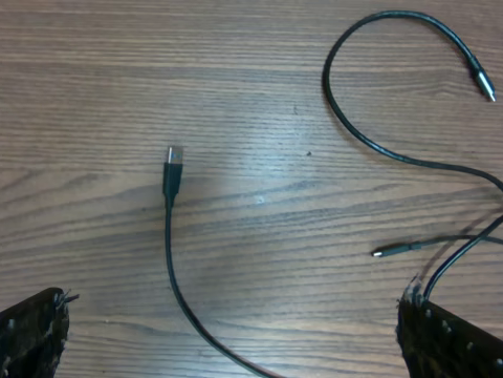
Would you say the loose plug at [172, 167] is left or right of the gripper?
left
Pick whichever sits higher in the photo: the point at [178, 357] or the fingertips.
the fingertips
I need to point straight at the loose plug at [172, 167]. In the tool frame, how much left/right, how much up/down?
left: 55 mm, down: 37 mm
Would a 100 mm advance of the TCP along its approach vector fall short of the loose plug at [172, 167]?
yes
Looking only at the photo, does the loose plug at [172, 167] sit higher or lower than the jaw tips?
higher
